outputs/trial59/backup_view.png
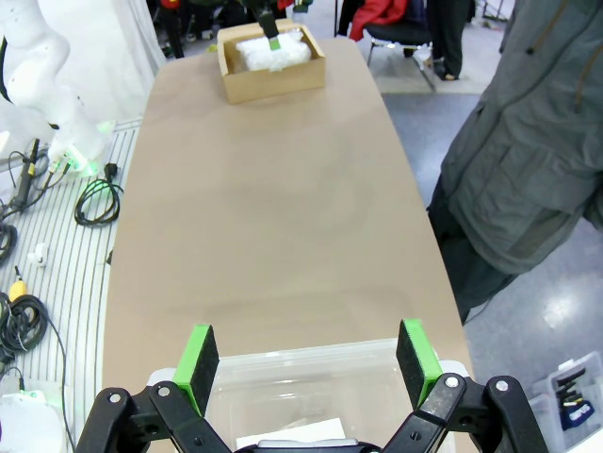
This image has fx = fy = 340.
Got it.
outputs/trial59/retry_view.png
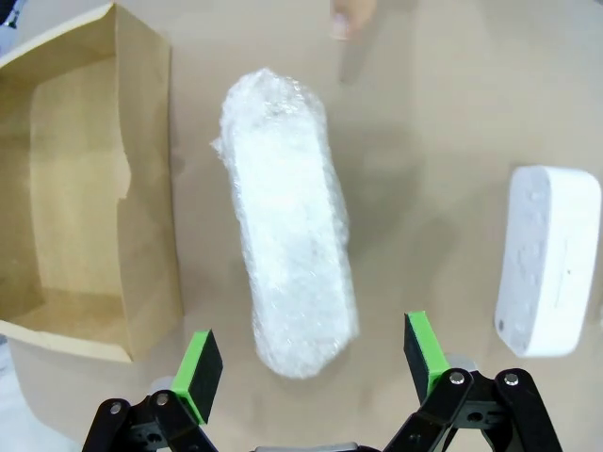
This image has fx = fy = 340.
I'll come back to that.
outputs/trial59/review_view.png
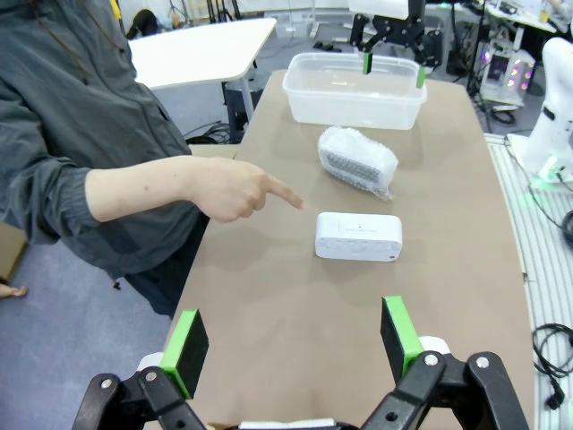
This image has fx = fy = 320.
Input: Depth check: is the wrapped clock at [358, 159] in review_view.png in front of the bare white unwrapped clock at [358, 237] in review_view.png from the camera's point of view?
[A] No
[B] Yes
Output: [A]
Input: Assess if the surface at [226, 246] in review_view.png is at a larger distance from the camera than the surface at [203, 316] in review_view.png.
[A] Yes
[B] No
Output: [A]
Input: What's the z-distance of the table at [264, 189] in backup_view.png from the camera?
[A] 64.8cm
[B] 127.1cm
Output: [A]
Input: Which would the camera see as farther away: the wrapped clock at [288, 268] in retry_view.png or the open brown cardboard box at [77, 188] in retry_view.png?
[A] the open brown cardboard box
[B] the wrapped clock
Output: [A]
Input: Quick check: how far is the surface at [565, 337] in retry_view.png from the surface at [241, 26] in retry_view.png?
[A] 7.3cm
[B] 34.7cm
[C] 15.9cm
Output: [B]
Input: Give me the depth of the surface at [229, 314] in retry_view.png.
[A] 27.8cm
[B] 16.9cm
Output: [A]
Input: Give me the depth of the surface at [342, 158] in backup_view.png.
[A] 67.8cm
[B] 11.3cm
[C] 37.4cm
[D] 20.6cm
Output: [A]
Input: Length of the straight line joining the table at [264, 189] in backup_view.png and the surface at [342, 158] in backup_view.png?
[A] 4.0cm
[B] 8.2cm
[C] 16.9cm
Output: [C]
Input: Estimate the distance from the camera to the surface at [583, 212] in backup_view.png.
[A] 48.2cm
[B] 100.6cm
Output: [A]
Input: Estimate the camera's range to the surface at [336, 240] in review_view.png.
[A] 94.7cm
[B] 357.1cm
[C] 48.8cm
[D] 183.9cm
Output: [C]
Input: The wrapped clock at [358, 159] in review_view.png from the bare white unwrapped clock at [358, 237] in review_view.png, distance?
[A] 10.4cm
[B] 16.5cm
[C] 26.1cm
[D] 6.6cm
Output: [B]
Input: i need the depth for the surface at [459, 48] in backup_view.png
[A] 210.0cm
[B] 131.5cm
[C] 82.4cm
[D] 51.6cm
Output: [A]
